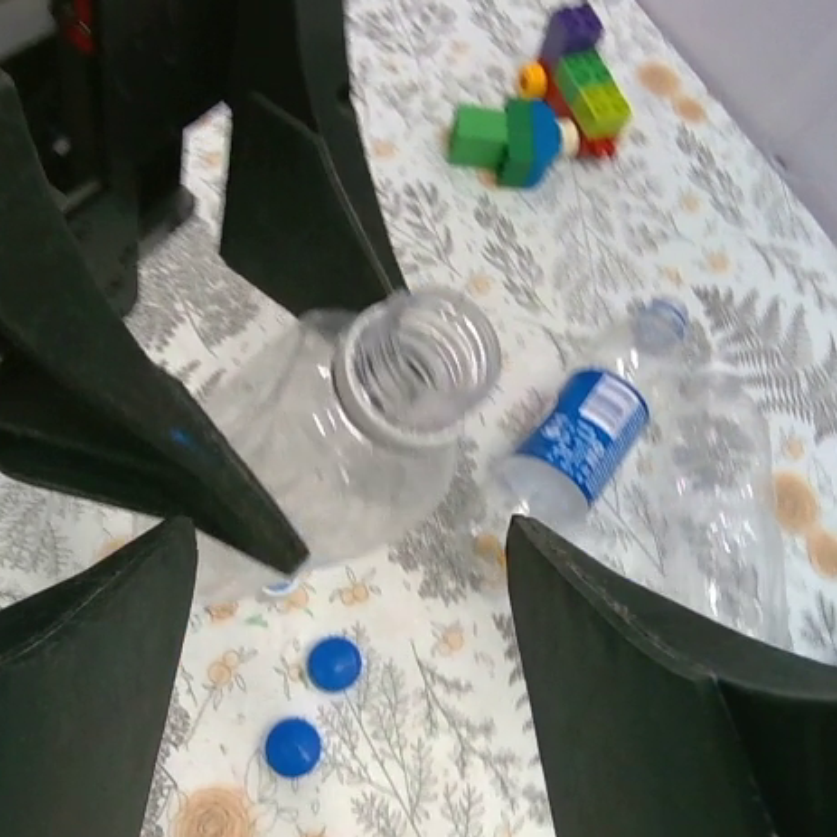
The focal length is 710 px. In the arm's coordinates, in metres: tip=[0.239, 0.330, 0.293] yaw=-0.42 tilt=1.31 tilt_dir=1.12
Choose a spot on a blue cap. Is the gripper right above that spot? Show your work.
Blue cap: at (293, 740)
Going straight down, the gripper lands at: (341, 559)
Offset right in the picture ~ -0.004 m
Offset up in the picture ~ -0.030 m
Picture right, in the arm's axes = (cos(yaw), sin(yaw)) = (cos(-0.42), sin(-0.42)) = (0.913, -0.408)
Picture up, in the arm's axes = (-sin(yaw), cos(yaw)) = (0.408, 0.913)
Move = offset right * picture right + offset up * picture up = -0.004 * (0.913, -0.408) + (-0.030) * (0.408, 0.913) = (-0.016, -0.026) m
New position = tip + move = (0.239, 0.330) + (-0.016, -0.026) = (0.223, 0.304) m
Distance to move = sqrt((-0.016)**2 + (-0.026)**2) = 0.031 m
Lined up (within 0.02 m)? 0.031 >= 0.02, so no
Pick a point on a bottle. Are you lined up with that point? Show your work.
Bottle: at (346, 414)
Going straight down, the gripper lands at: (341, 559)
Offset right in the picture ~ -0.002 m
Offset up in the picture ~ 0.021 m
Picture right, in the arm's axes = (cos(yaw), sin(yaw)) = (cos(-0.42), sin(-0.42)) = (0.913, -0.408)
Picture up, in the arm's axes = (-sin(yaw), cos(yaw)) = (0.408, 0.913)
Move = offset right * picture right + offset up * picture up = -0.002 * (0.913, -0.408) + 0.021 * (0.408, 0.913) = (0.007, 0.020) m
New position = tip + move = (0.239, 0.330) + (0.007, 0.020) = (0.246, 0.350) m
Distance to move = sqrt(0.007**2 + 0.020**2) = 0.021 m
Lined up (within 0.02 m)? 0.021 >= 0.02, so no
